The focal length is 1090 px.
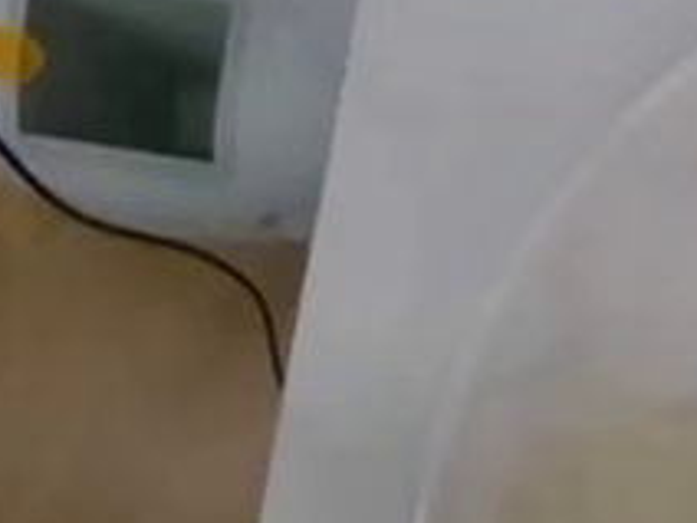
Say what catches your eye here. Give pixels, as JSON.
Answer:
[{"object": "cable", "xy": [106, 228]}]

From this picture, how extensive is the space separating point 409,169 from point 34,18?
688 mm

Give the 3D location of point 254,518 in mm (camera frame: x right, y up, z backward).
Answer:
(-85, -246, -1072)

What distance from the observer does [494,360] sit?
0.241 metres

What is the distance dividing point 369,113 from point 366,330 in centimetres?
5.4

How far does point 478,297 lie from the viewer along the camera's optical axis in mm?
266

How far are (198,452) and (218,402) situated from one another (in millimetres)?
51

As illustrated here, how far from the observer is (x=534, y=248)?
23.9cm

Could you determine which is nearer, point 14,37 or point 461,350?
point 461,350

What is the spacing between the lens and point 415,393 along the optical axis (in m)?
0.267

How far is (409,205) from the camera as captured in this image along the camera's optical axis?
27.4 centimetres

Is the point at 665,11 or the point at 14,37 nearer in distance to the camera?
the point at 665,11

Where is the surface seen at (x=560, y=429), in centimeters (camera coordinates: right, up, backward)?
(4.8, -3.8, -24.1)

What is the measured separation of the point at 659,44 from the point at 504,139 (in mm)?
45

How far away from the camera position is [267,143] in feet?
2.785

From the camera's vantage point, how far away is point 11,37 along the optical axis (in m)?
0.906

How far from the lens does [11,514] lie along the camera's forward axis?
1151 millimetres
